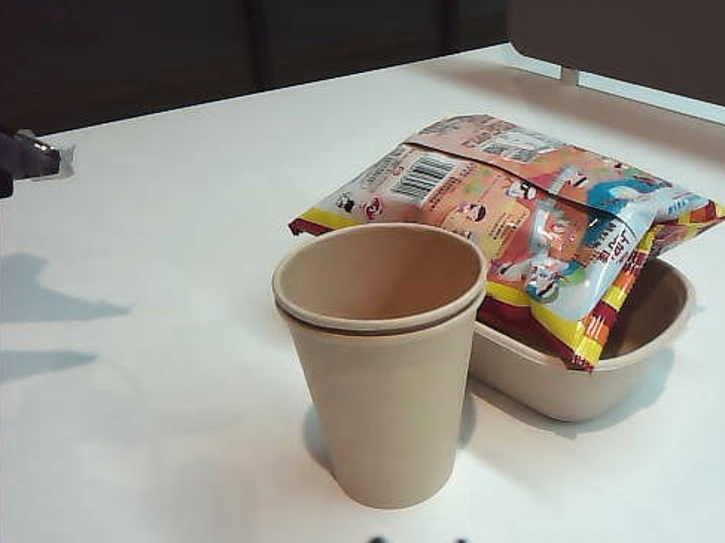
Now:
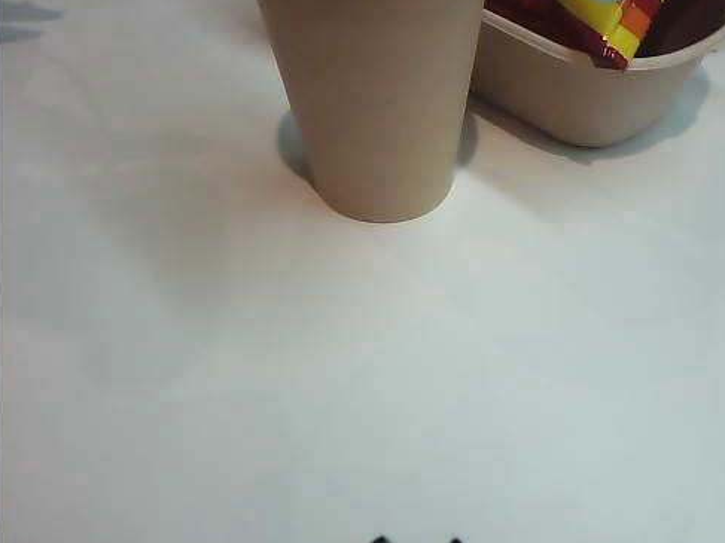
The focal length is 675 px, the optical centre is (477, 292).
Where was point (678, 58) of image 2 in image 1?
[635, 358]
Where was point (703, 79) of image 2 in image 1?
[668, 350]
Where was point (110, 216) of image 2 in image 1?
[158, 514]
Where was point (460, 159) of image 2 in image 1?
[461, 441]
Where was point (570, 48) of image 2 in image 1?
[546, 354]
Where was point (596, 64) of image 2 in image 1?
[567, 367]
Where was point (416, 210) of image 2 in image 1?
[420, 496]
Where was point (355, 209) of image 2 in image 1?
[368, 497]
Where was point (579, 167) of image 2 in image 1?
[564, 440]
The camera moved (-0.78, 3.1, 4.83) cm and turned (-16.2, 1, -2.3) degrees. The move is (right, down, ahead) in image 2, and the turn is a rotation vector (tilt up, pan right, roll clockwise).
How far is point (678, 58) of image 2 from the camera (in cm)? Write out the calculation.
In image 1: (635, 358)
Lens distortion: small
Corrected for the turn = (635, 358) rotated by (16.2, -1, 2.3) degrees = (625, 172)
Shift in y = 172 − 58 = 114 px
Pixels from centre = 172 − 292 = -120 px
Depth = (focal length × move down − pixels from centre × move ahead) ÷ shift = (675 × 3.1 − (-120) × 4.83) ÷ 114 = (2092.5 − (-579.6)) ÷ 114 = 2672.1 ÷ 114 = 23.4 cm
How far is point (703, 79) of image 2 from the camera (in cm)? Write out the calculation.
In image 1: (668, 350)
Lens distortion: small
Corrected for the turn = (668, 350) rotated by (16.2, -1, 2.3) degrees = (659, 165)
Shift in y = 165 − 79 = 86 px
Pixels from centre = 165 − 292 = -127 px
Depth = (focal length × move down − pixels from centre × move ahead) ÷ shift = (675 × 3.1 − (-127) × 4.83) ÷ 86 = (2092.5 − (-613.41)) ÷ 86 = 2705.91 ÷ 86 = 31.5 cm
